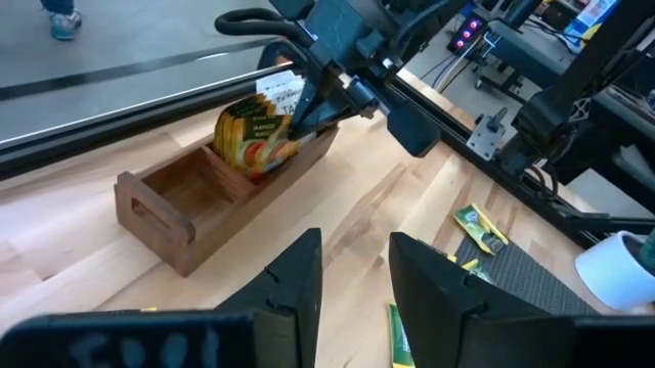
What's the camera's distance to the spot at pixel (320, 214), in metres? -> 0.377 metres
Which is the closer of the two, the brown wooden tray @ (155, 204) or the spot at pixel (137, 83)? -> the brown wooden tray @ (155, 204)
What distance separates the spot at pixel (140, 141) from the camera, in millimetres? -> 342 millimetres
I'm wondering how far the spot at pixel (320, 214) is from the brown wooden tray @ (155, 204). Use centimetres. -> 18.4 centimetres
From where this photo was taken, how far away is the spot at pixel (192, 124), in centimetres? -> 38.8 centimetres
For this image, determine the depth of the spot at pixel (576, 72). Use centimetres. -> 45.1 centimetres
